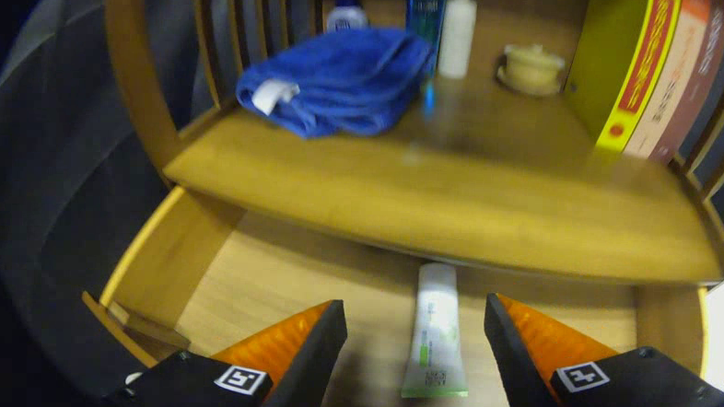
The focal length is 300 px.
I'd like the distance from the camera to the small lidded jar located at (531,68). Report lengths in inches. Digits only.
11.7
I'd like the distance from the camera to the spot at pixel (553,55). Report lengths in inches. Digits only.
12.5
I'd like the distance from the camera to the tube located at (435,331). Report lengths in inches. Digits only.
9.7
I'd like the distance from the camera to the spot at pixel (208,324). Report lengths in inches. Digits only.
11.2
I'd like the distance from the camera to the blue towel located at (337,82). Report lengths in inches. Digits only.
10.2
